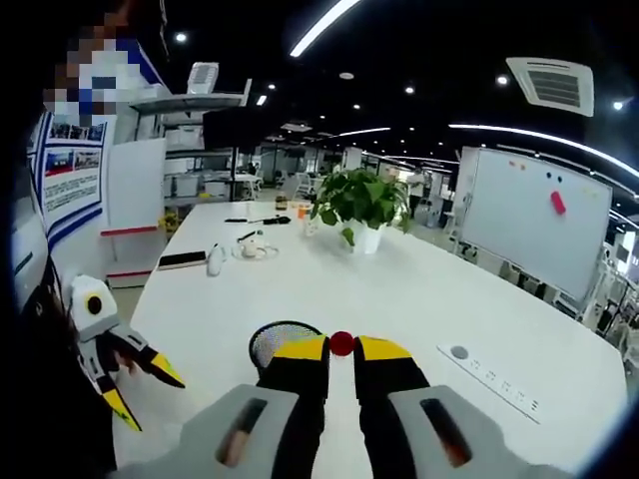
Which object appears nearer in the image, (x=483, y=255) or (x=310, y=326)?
(x=310, y=326)

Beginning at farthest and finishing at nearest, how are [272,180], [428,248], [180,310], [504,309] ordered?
[272,180] → [428,248] → [504,309] → [180,310]

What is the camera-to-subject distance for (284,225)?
1.054 m

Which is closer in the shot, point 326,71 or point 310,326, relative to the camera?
point 310,326

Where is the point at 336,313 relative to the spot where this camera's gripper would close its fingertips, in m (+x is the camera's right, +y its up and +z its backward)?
(-0.007, -0.092, -0.306)

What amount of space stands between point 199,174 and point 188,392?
2.457 metres

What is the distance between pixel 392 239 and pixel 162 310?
100.2 cm

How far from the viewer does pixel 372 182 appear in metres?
0.640

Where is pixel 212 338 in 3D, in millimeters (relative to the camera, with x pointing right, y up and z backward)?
(-214, -164, -296)

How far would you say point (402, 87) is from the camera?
100.63 inches

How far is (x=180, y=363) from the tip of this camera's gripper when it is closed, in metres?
0.299

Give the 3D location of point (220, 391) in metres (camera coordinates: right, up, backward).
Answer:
(-0.158, -0.203, -0.206)

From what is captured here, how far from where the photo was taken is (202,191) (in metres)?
2.017

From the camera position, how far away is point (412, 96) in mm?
2770

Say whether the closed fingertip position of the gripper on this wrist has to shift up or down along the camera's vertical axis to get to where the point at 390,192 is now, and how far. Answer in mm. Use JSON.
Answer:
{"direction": "up", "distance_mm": 232}

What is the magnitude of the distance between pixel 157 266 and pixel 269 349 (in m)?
0.509

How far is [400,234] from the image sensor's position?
120.3 centimetres

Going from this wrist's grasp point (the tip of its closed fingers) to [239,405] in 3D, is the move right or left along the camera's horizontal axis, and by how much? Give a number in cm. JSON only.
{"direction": "left", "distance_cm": 3.9}

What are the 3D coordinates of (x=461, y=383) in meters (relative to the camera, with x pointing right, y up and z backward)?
(0.217, -0.237, -0.253)

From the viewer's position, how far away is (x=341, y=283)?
563mm

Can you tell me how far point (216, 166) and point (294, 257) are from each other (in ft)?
14.086

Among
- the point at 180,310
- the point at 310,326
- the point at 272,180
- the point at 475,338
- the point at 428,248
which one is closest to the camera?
the point at 310,326

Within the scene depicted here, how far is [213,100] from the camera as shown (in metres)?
1.562

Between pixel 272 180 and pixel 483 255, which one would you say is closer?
pixel 483 255

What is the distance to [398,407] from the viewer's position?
0.152 ft

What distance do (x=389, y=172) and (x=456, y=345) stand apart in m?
5.405

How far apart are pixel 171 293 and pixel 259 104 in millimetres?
4970
